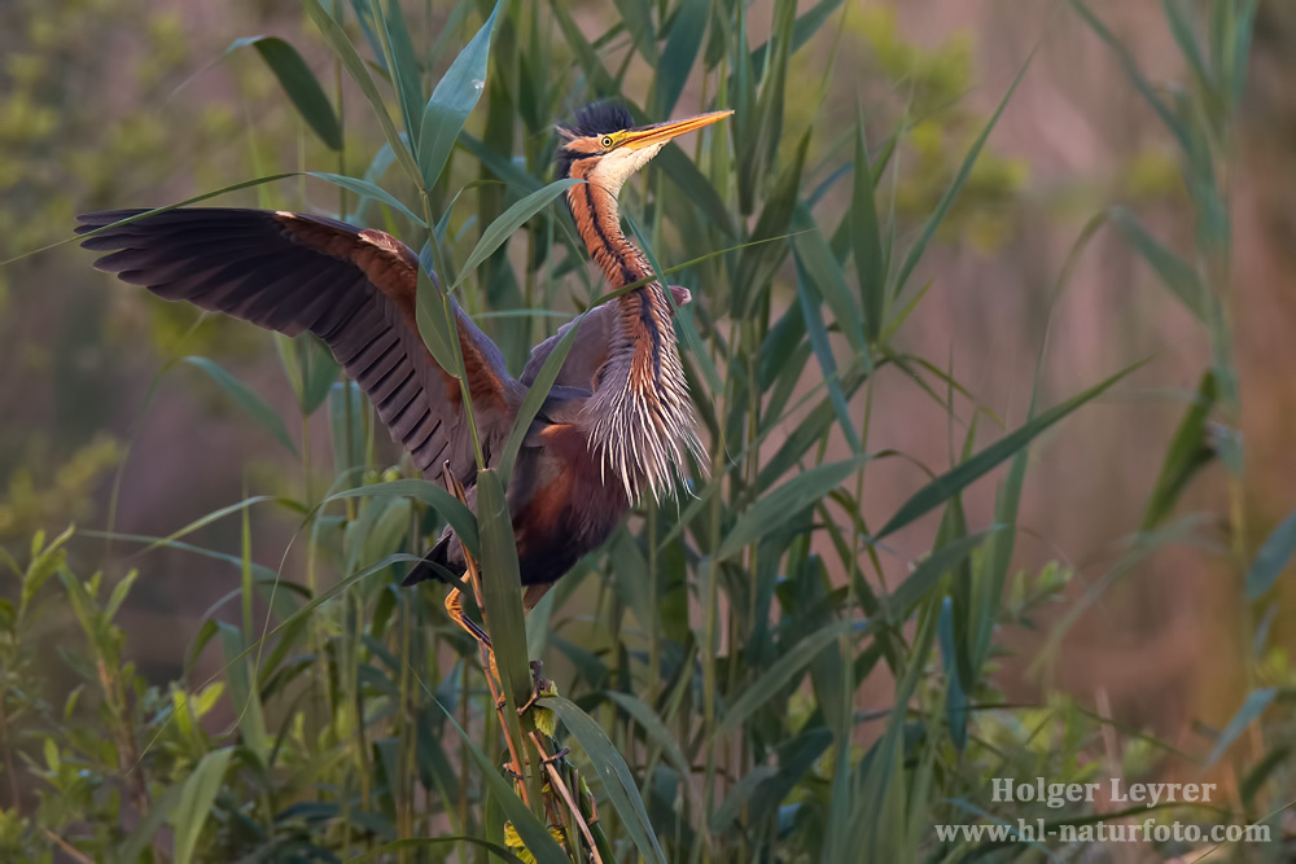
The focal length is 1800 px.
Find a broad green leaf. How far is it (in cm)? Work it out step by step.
Pixel: (988, 459)
Edge pixels: (874, 536), (1141, 363)
Span in the image = sqrt((1141 - 874)^2 + (536 - 363)^2) = 318 px
True span ≈ 33.0 cm
Distance from the camera = focal length * true span / span in the image = 1800 * 33.0 / 318 = 186.8 cm
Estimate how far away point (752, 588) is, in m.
1.962
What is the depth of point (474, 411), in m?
1.543
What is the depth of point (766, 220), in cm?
186.2
